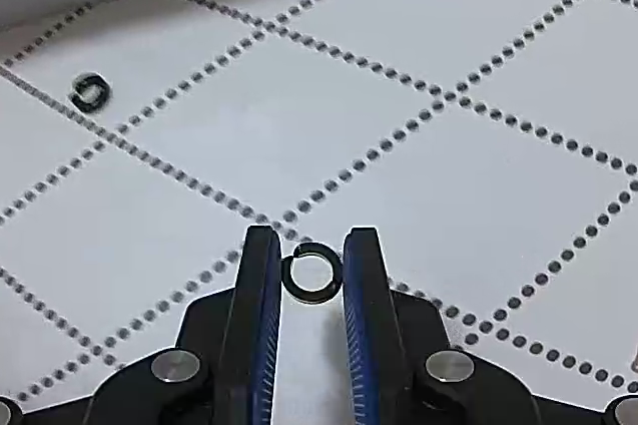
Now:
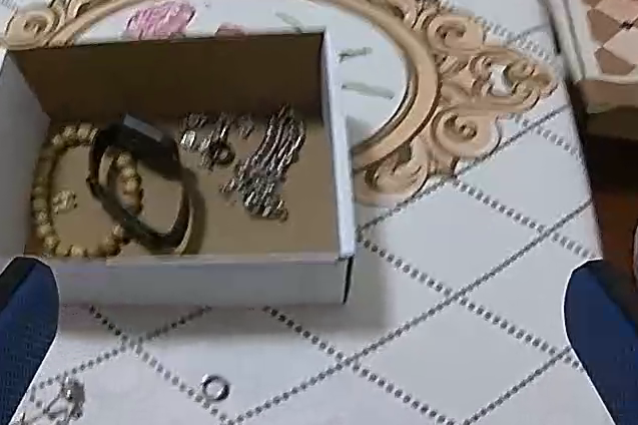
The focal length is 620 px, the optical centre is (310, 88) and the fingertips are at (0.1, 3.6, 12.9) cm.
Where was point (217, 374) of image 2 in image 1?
[93, 74]
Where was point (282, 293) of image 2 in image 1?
out of view
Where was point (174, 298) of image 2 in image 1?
out of view
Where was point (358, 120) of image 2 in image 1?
out of view
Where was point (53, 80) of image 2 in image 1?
out of view
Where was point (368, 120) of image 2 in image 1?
out of view
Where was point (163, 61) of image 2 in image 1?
out of view
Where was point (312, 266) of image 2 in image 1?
out of view
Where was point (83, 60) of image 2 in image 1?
out of view
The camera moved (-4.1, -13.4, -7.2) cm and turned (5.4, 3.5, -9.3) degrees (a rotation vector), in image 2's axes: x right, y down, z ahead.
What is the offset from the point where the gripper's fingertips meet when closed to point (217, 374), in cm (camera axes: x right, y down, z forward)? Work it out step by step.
In image 1: (93, 74)
Lens distortion: too large to triangulate
Depth by eye: about 27.1 cm
Right of the camera: about -4.5 cm
Down from the camera: about 13.6 cm
From the fingertips = (right, down, depth) - fingertips = (-4.5, 13.6, 27.1) - (0.1, 3.6, 12.9) = (-4.6, 10.0, 14.2) cm
Is that point where the fingertips would close? no
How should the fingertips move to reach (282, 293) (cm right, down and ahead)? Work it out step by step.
In image 1: out of view, so can't triangulate
Depth by eye: about 27.2 cm
Right of the camera: about -1.3 cm
Down from the camera: about 9.3 cm
From the fingertips = (right, down, depth) - fingertips = (-1.3, 9.3, 27.2) - (0.1, 3.6, 12.9) = (-1.4, 5.7, 14.3) cm
Is that point where the fingertips would close? no
